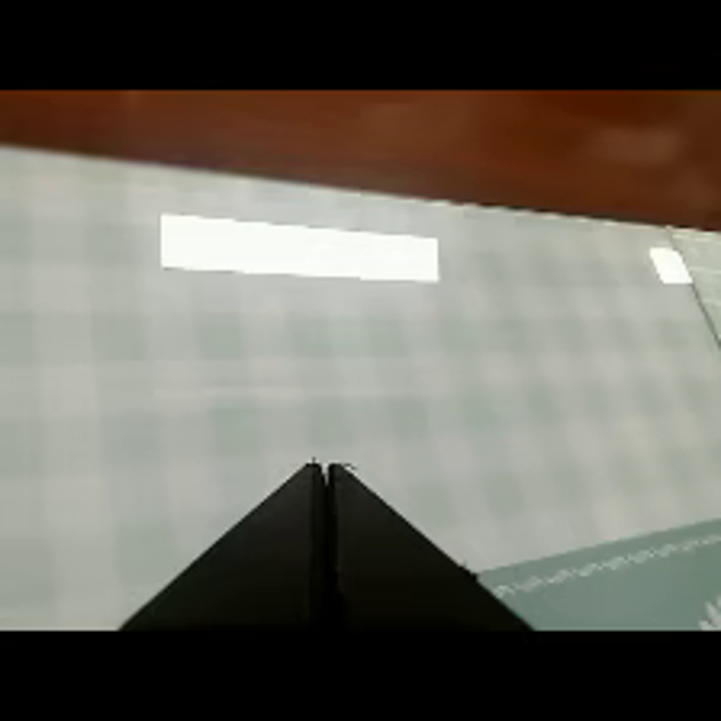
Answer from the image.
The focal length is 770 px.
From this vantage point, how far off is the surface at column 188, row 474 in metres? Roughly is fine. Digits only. 0.53
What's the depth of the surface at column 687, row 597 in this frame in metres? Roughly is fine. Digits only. 0.69
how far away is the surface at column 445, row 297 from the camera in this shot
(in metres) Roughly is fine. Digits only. 0.71
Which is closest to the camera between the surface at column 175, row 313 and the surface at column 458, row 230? surface at column 175, row 313
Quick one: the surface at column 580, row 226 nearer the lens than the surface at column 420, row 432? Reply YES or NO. NO
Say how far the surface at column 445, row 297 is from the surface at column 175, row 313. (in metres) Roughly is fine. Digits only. 0.26
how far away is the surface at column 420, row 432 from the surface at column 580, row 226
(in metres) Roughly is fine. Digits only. 0.37
